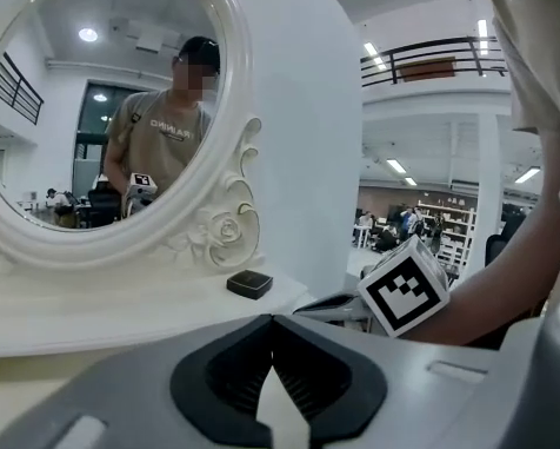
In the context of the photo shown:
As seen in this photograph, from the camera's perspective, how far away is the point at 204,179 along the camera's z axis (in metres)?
0.28

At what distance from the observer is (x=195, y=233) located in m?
0.30

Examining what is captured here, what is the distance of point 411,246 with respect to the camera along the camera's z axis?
146mm

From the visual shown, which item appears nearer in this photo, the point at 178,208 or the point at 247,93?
the point at 178,208

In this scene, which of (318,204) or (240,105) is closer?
(240,105)

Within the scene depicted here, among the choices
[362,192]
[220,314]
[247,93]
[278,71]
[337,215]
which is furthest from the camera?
[362,192]

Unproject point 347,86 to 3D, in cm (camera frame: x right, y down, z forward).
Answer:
(29.3, -58.8, 62.6)

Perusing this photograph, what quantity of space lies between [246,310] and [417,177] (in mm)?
5333

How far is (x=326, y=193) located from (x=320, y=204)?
48mm

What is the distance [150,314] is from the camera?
0.640ft

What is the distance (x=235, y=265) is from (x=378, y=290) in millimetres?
279

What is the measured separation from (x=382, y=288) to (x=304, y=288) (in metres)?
0.21

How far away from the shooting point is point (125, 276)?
8.72 inches

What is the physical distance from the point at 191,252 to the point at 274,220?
225 millimetres

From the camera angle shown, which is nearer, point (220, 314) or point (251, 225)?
point (220, 314)

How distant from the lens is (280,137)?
0.42 meters

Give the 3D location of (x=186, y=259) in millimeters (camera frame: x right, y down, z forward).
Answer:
(-169, 64, 292)

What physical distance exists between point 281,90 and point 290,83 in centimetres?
4.6

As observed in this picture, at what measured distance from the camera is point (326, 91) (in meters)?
0.53

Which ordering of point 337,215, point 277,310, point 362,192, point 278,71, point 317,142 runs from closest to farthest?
point 277,310 < point 278,71 < point 317,142 < point 337,215 < point 362,192

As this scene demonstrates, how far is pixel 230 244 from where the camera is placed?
33.5 cm

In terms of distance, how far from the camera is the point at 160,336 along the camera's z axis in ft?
0.54

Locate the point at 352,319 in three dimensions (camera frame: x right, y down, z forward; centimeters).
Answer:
(8.9, 11.6, 19.3)
